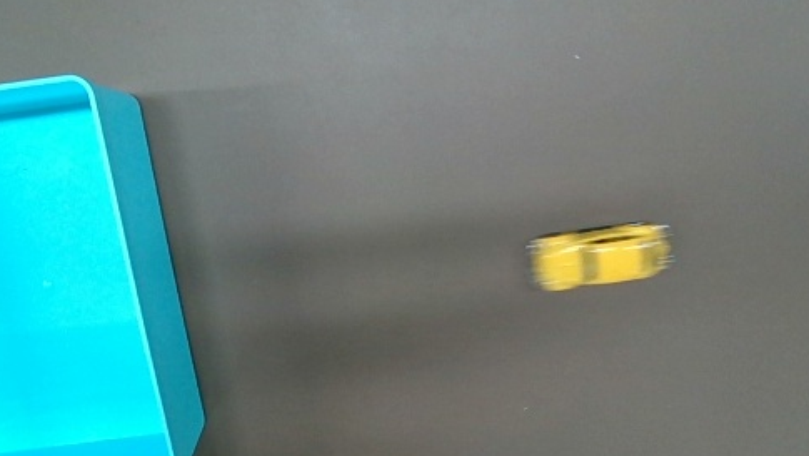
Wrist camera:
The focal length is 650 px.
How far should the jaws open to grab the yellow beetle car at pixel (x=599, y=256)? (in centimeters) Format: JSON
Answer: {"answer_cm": 4.8}
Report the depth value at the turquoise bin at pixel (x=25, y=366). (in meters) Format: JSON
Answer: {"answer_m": 0.573}
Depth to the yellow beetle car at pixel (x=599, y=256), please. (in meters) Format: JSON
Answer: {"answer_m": 0.528}
